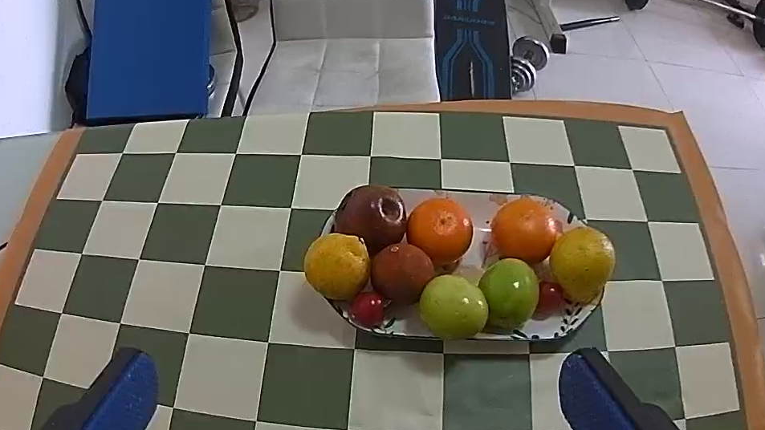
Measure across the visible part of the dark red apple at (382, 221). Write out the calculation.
True span ≈ 6.6 cm
Edge pixels: (344, 198), (405, 235)
Span in the image = √((405 − 344)² + (235 − 198)²) = 71 px
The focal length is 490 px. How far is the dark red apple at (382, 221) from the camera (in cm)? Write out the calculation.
Depth = focal length × true span / span in the image = 490 × 6.6 / 71 = 45.5 cm
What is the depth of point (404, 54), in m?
1.161
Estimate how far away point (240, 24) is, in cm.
206.1
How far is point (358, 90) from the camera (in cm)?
109.9
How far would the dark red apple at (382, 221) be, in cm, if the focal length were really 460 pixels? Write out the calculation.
Depth = focal length × true span / span in the image = 460 × 6.6 / 71 = 42.8 cm
